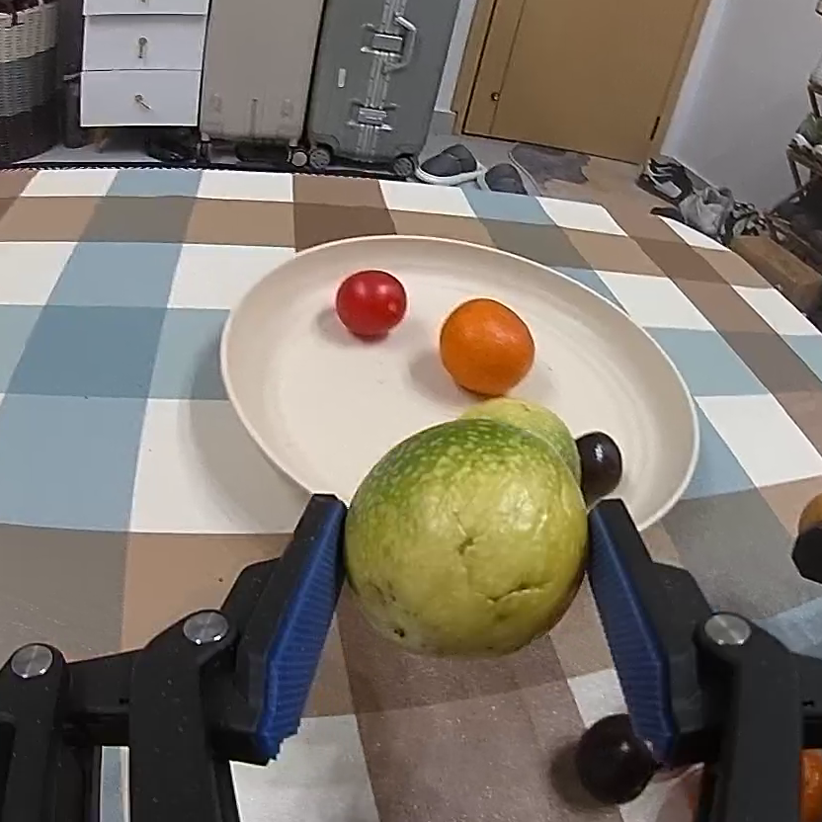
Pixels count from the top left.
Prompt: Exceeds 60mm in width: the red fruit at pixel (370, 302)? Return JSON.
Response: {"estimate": false}

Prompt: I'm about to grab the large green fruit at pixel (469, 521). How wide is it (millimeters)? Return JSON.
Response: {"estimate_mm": 46}

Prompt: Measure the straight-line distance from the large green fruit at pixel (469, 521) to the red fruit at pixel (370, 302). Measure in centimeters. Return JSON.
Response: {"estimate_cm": 17.6}

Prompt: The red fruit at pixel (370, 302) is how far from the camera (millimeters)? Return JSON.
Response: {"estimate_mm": 263}

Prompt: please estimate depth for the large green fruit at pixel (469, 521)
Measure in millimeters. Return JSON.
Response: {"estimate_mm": 100}

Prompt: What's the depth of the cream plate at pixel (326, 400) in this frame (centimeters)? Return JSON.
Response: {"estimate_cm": 23.9}

